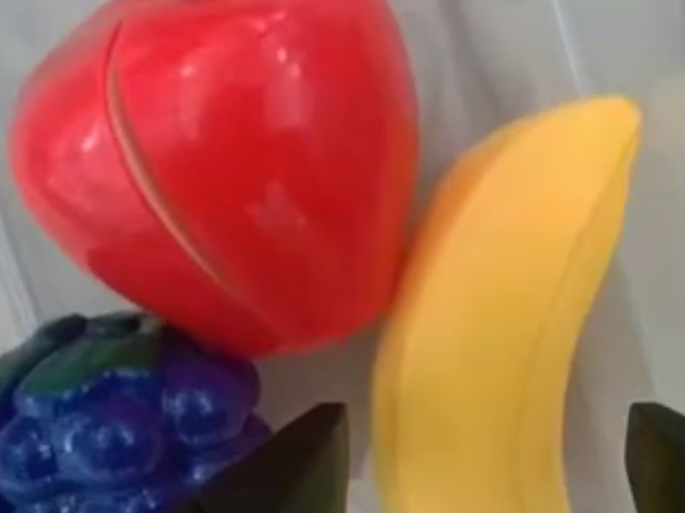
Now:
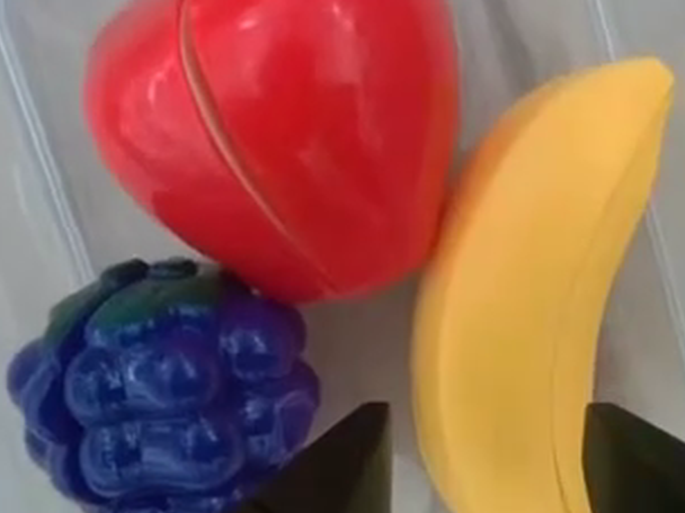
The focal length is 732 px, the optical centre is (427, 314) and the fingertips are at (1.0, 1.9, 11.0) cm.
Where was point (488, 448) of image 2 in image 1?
[452, 503]
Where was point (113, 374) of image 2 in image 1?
[44, 445]
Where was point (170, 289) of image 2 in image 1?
[108, 348]
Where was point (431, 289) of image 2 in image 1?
[391, 338]
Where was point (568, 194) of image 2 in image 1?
[534, 238]
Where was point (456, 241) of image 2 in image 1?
[416, 289]
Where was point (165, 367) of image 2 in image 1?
[101, 437]
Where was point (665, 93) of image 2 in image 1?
[632, 132]
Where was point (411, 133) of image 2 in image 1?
[364, 181]
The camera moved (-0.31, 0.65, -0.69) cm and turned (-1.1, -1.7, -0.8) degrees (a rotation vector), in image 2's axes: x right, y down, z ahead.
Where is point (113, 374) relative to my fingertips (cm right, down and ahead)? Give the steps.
Match in image 1: (44, 445)
Lens distortion: small
Corrected for the turn = (44, 445) rotated by (1.1, 1.7, 0.8) degrees = (71, 424)
Parallax in y = 424 - 374 = 50 px
Pixels from centre = 424 - 314 = 110 px
Depth = (focal length · move down - pixels from centre · move ahead) / parallax = (732 · 0.65 - 110 · (-0.69)) / 50 = (475.8 - (-75.9)) / 50 = 551.7 / 50 = 11.0 cm
Right of the camera = (x - centre x) · depth / focal length = (113 - 427) · 11.0 / 732 = -4.7 cm
Down from the camera = (y - centre y) · depth / focal length = (374 - 314) · 11.0 / 732 = 0.9 cm
From the fingertips = (right, down, depth) - fingertips = (-4.7, 0.9, 11.0) - (1.0, 1.9, 11.0) = (-5.7, -1.0, 0.0) cm
Would the fingertips close on that exact spot? no
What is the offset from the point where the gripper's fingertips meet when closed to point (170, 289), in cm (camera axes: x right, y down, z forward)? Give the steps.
Match in image 1: (108, 348)
Lens distortion: small
Corrected for the turn = (108, 348) rotated by (1.1, 1.7, 0.8) degrees = (133, 329)
Parallax in y = 329 - 289 = 40 px
Pixels from centre = 329 - 314 = 15 px
Depth = (focal length · move down - pixels from centre · move ahead) / parallax = (732 · 0.65 - 15 · (-0.69)) / 40 = (475.8 - (-10.35)) / 40 = 486.15 / 40 = 12.2 cm
Right of the camera = (x - centre x) · depth / focal length = (170 - 427) · 12.2 / 732 = -4.3 cm
Down from the camera = (y - centre y) · depth / focal length = (289 - 314) · 12.2 / 732 = -0.4 cm
From the fingertips = (right, down, depth) - fingertips = (-4.3, -0.4, 12.2) - (1.0, 1.9, 11.0) = (-5.3, -2.3, 1.2) cm
Would the fingertips close on that exact spot? no
